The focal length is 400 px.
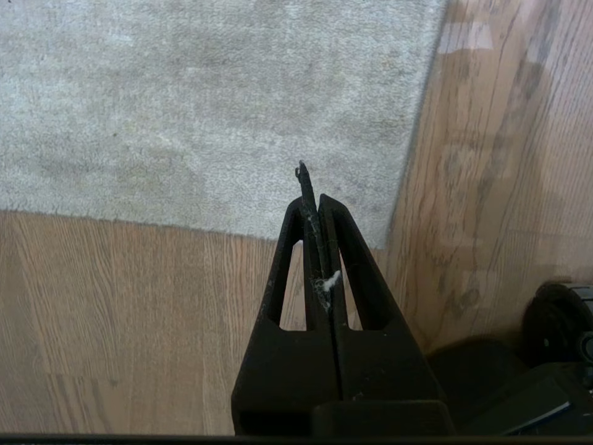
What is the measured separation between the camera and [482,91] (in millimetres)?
440

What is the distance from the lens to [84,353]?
58.8 cm

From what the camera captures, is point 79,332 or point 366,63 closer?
point 366,63

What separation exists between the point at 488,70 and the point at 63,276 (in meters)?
0.583

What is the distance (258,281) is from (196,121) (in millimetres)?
221

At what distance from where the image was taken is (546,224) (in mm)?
500

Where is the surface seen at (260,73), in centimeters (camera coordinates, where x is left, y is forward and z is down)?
(3.8, 42.3, -15.7)

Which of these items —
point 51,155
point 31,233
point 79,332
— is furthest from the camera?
point 79,332

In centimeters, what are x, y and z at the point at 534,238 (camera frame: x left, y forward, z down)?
(-29.8, 50.9, 2.1)

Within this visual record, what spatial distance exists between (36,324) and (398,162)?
555 millimetres

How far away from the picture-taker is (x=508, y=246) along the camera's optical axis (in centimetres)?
51.4

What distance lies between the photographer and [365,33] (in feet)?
1.334

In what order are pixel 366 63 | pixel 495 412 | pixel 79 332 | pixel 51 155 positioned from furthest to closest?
pixel 79 332
pixel 51 155
pixel 366 63
pixel 495 412

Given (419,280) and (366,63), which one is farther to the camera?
(419,280)

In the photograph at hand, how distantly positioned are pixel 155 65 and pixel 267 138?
141 mm

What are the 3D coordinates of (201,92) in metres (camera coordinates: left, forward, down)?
(0.103, 0.431, -0.141)

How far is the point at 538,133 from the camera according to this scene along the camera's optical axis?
45.7 centimetres

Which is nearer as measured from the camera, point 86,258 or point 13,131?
point 13,131

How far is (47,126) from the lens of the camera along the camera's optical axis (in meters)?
0.447

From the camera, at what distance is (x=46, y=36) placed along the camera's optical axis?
0.410m

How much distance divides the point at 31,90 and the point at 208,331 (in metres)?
0.372

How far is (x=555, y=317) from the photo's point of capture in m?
0.482

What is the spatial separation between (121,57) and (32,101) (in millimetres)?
118
